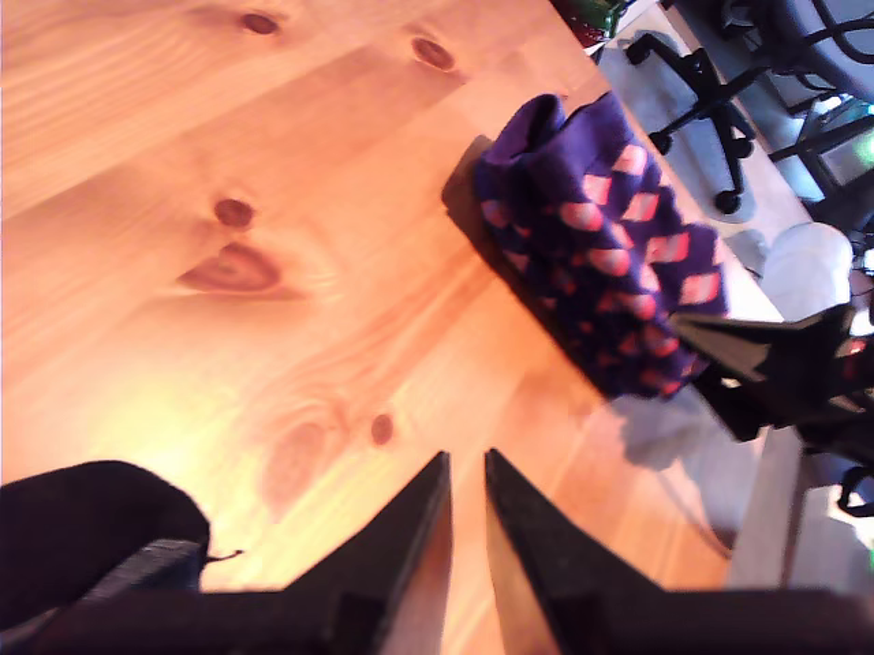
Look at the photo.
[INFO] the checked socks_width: 9.0 centimetres
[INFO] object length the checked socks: 17.3 centimetres
